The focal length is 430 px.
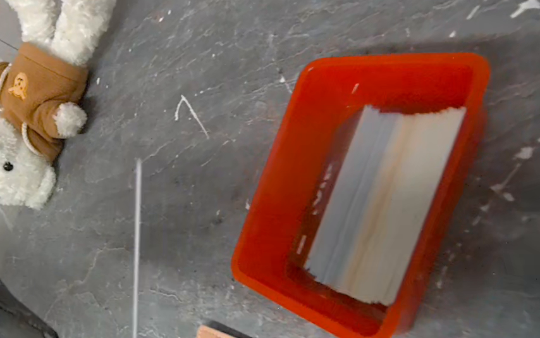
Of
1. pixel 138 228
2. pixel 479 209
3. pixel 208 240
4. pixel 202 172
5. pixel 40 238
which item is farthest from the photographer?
pixel 40 238

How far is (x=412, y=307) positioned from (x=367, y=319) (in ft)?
0.086

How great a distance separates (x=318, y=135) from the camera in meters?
0.286

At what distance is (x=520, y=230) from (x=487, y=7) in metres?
0.114

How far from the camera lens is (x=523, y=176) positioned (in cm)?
23.9

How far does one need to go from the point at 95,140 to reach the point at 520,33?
0.413 metres

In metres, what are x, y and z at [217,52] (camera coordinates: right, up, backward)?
(-0.053, 0.102, -0.407)

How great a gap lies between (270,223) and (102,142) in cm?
30.3

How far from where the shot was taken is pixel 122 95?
0.496m

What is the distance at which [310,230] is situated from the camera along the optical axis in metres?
0.285

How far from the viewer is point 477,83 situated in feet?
0.726

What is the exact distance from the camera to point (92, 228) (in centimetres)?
44.5

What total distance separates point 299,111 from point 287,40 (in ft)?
0.334

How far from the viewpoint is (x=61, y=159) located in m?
0.553

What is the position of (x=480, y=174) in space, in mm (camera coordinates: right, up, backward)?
(95, -3, -249)

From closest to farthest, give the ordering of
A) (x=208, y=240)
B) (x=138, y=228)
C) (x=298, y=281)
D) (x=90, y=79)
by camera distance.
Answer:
(x=298, y=281) < (x=208, y=240) < (x=138, y=228) < (x=90, y=79)

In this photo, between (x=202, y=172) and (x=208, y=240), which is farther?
(x=202, y=172)

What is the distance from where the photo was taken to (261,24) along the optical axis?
382mm

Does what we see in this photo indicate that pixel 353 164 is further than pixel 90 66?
No

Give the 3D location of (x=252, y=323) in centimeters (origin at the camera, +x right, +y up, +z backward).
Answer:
(-1.4, -9.7, -29.0)

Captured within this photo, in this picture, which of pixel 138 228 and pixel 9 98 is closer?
pixel 138 228

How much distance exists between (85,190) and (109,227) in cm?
8.4

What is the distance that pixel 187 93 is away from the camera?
0.414m
